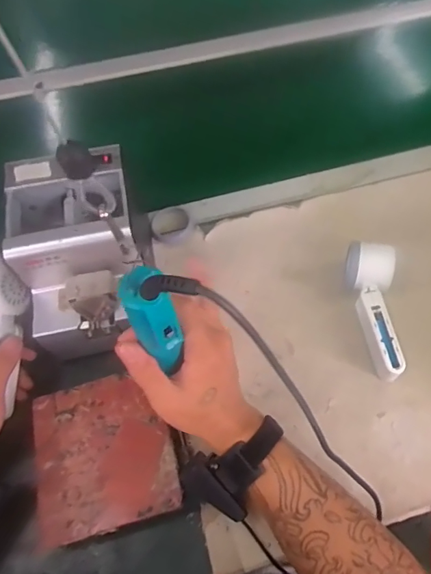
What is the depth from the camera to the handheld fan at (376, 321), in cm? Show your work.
Edges: (368, 242), (381, 378)
Actual span across the line of sight ≈ 15.5 cm
Span in pixels = √((381 - 368)² + (378 - 242)²) = 137 px
Focal length ≈ 470 px
Distance from the camera = focal length × actual span / span in pixels = 470 × 15.5 / 137 = 53.2 cm
